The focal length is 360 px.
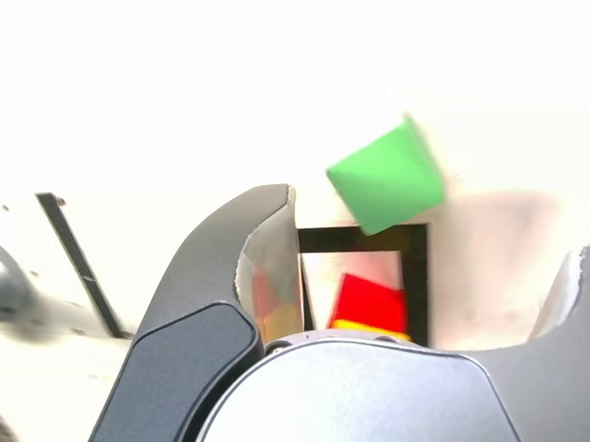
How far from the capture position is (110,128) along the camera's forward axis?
23.5 centimetres

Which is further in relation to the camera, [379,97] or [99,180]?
[99,180]

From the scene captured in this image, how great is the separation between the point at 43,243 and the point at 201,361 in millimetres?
311

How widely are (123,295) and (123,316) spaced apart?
0.088ft

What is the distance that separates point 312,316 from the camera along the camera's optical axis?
261mm

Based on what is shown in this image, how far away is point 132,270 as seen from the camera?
0.952 feet

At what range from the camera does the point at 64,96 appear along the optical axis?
233 mm

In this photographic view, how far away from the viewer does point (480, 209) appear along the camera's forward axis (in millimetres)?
195

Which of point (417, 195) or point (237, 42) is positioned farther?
point (237, 42)

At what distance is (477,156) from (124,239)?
248mm

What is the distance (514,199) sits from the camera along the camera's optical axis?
0.188m

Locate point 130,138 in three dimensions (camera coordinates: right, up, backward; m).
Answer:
(-0.106, 0.054, -0.234)

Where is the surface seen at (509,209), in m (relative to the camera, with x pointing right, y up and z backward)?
(0.116, 0.006, -0.191)

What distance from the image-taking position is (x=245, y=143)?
214 mm

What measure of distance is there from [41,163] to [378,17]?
252 mm

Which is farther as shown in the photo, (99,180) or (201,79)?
(99,180)

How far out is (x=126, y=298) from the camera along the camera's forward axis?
30.9cm

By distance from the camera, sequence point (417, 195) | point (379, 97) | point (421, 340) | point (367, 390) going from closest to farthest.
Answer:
point (367, 390)
point (417, 195)
point (379, 97)
point (421, 340)

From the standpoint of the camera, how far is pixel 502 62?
0.533 ft

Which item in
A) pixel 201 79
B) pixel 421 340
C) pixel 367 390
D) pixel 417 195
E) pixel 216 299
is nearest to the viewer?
pixel 367 390

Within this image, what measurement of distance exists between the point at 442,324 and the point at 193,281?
8.02 inches

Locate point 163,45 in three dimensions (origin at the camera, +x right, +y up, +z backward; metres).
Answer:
(-0.072, 0.099, -0.201)

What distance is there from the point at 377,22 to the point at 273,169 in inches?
3.74
